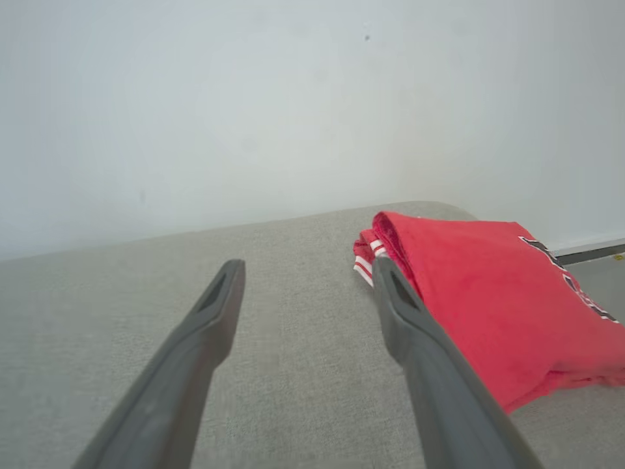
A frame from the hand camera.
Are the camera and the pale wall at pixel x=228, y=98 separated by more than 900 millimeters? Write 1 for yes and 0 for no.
0

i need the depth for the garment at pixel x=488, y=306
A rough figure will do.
217 millimeters

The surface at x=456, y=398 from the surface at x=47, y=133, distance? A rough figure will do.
603 millimeters

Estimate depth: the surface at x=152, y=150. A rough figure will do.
508 millimeters

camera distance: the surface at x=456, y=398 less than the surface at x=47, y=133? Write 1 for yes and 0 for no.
1

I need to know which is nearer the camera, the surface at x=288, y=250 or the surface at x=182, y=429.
The surface at x=182, y=429

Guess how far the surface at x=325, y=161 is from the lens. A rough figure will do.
570 millimeters

